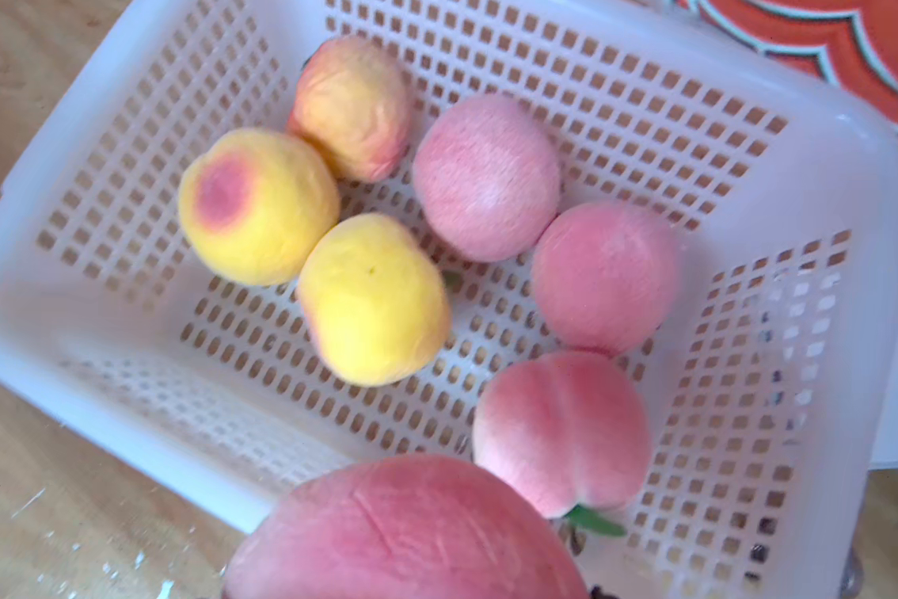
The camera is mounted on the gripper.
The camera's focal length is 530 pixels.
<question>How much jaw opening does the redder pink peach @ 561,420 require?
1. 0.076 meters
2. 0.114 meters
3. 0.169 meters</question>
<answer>1</answer>
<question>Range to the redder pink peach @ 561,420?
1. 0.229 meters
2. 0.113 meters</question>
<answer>1</answer>
